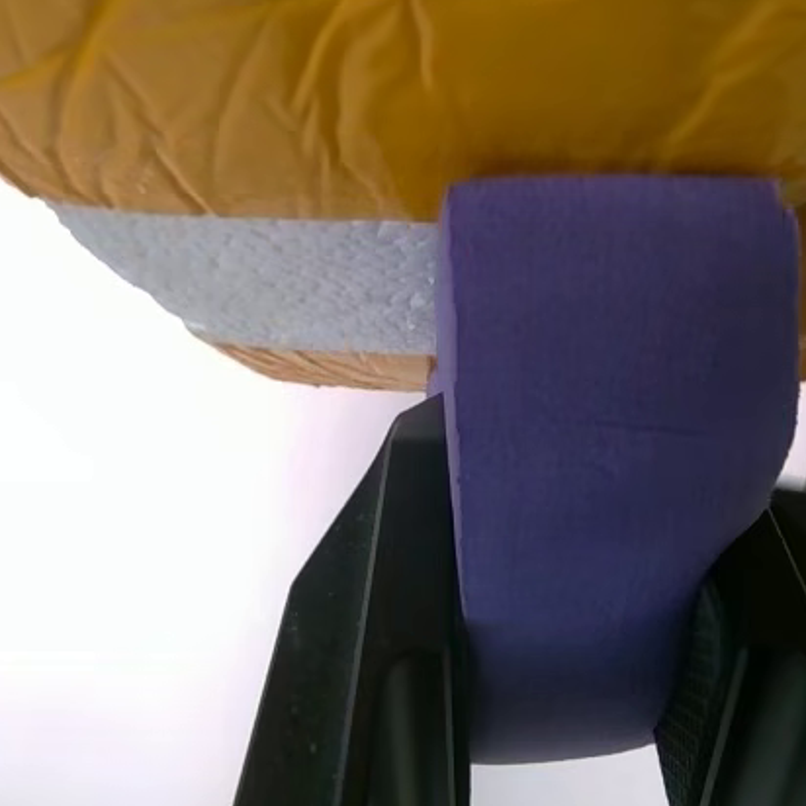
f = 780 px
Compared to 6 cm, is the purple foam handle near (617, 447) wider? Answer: No
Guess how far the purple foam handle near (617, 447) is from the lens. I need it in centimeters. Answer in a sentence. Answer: The distance from the camera to the purple foam handle near (617, 447) comes out to 5.8 cm.
